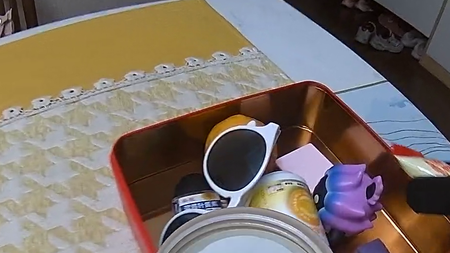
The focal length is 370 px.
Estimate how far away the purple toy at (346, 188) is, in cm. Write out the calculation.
Actual size ≈ 5.1 cm
Opposite edges: (337, 164), (362, 231)
Size in the image = √((362 − 337)² + (231 − 164)²) = 72 px
Distance from the camera = focal length × actual size ÷ size in the image = 370 × 5.1 ÷ 72 = 26.2 cm
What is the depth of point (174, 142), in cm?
27.3
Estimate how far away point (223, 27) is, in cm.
46.4
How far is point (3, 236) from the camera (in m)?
0.248
